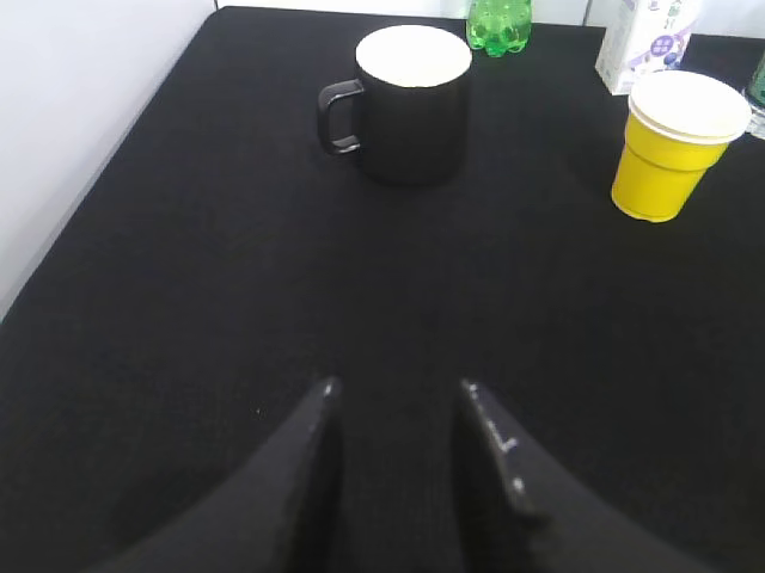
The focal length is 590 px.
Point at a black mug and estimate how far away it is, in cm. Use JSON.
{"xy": [407, 100], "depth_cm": 38.5}
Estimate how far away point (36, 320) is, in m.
0.350
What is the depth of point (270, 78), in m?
0.533
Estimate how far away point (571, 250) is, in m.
0.392
